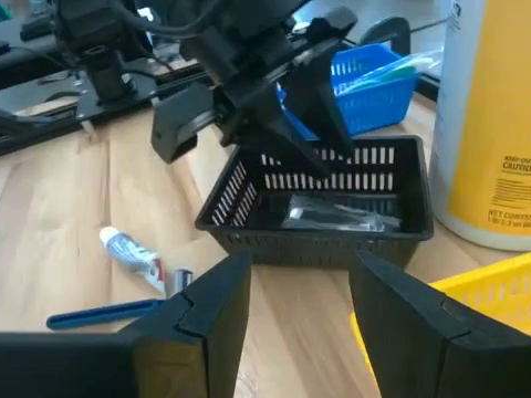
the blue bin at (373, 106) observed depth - 377 millimeters
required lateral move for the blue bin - Right
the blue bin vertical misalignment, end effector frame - 17 millimeters up
